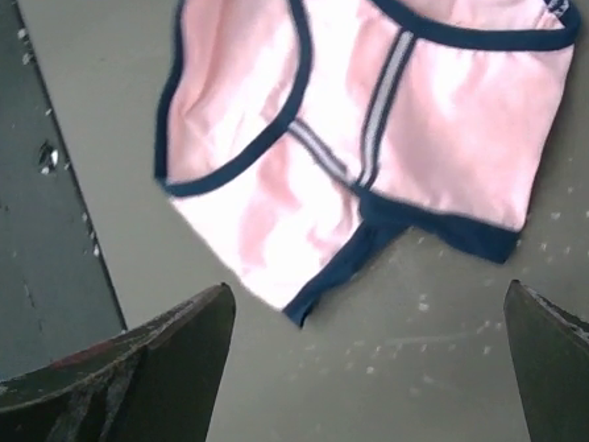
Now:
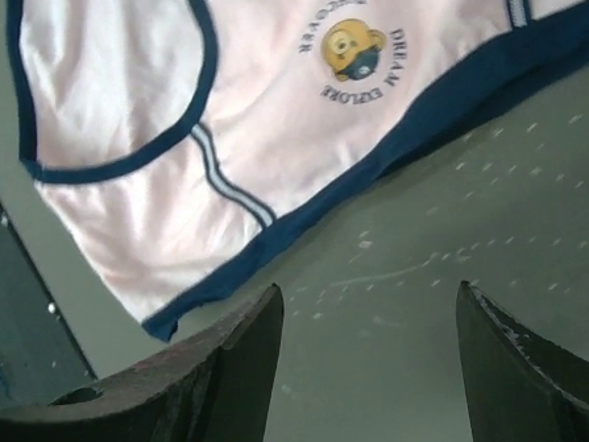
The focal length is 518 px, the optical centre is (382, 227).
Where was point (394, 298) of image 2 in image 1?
[445, 360]
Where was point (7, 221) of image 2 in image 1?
[98, 252]
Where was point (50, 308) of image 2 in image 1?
hidden
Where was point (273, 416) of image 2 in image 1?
out of view
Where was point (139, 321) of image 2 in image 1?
hidden
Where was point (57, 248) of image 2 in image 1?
[138, 282]
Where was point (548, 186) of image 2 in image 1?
out of view
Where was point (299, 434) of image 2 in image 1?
out of view
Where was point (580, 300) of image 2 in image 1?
out of view
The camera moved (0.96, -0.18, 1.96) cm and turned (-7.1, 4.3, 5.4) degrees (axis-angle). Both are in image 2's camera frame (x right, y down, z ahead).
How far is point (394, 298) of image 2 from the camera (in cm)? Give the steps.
Match in image 1: (445, 360)
Lens distortion: small
Without the rotation = (445, 360) rotated by (7.1, -4.3, -5.4) degrees = (414, 288)
Parallax in x = 414 - 394 = 20 px
Pixels from centre = 414 - 382 = 32 px
Depth = (focal length * move right - pixels from centre * move ahead) / parallax = (518 * 0.96 - 32 * 1.96) / 20 = (497.28 - 62.72) / 20 = 434.56 / 20 = 21.7 cm
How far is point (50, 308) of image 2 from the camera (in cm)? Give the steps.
Match in image 1: hidden, so can't triangulate
Estimated depth: about 27.7 cm
